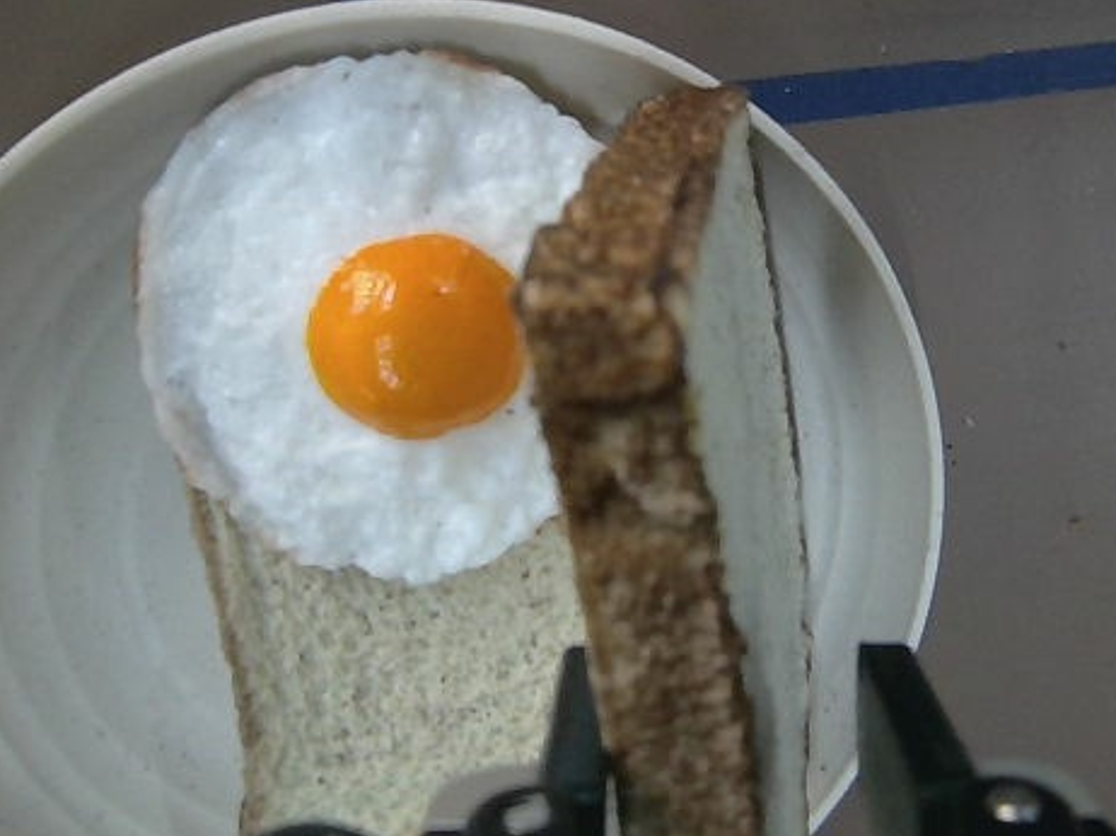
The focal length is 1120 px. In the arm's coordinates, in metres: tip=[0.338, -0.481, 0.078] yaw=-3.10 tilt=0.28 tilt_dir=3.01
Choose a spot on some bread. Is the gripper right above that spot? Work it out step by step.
Bread: at (658, 523)
Going straight down, the gripper lands at: (739, 719)
Gap right in the image ≈ -0.022 m
Gap up in the image ≈ 0.044 m
Image right, in the arm's axes = (cos(yaw), sin(yaw)) = (cos(-3.10), sin(-3.10)) = (-0.999, -0.042)
Image up, in the arm's axes = (-sin(yaw), cos(yaw)) = (0.042, -0.999)
Move = gap right * image right + gap up * image up = -0.022 * (-0.999, -0.042) + 0.044 * (0.042, -0.999) = (0.024, -0.043) m
Goal = tip + move = (0.338, -0.481) + (0.024, -0.043) = (0.362, -0.524) m
Distance to move = sqrt(0.024^2 + (-0.043)^2) = 0.049 m
Lined up (within 0.02 m)? 0.049 >= 0.02, so no
